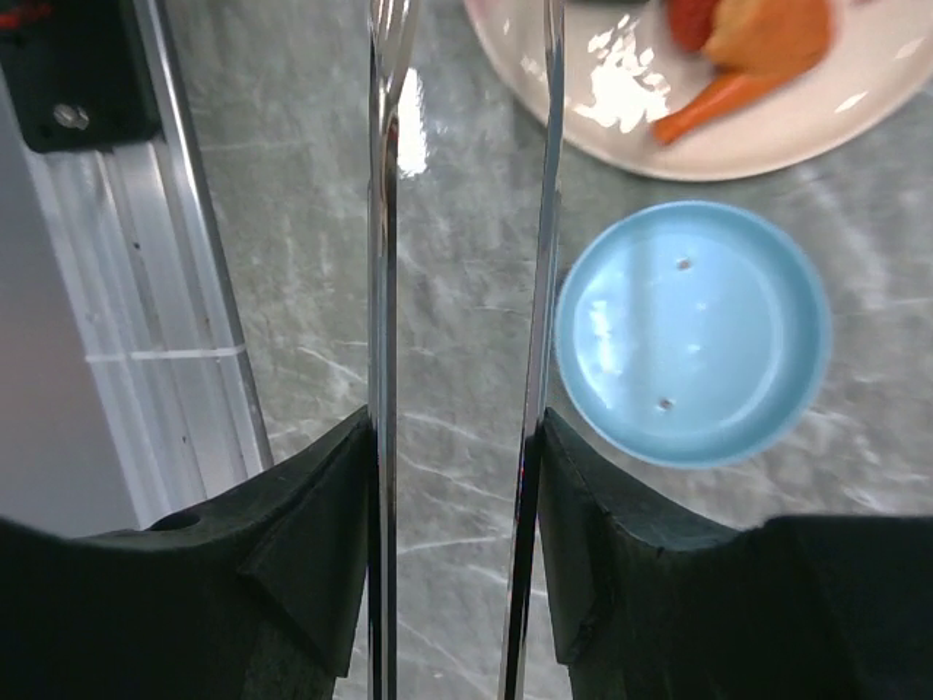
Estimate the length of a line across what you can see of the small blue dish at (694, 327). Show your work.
Physical size ≈ 11.2 cm
Edges: (692, 201), (692, 468)
Apparent size = 468 - 201 = 267 px
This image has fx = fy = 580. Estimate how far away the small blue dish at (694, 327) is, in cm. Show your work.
Distance = focal length × physical size / apparent size = 580 × 11.2 / 267 = 24.3 cm
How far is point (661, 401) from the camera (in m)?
0.262
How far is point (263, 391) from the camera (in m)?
0.312
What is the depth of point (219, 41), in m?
0.264
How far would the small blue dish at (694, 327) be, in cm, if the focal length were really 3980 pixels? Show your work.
Distance = focal length × physical size / apparent size = 3980 × 11.2 / 267 = 167.0 cm
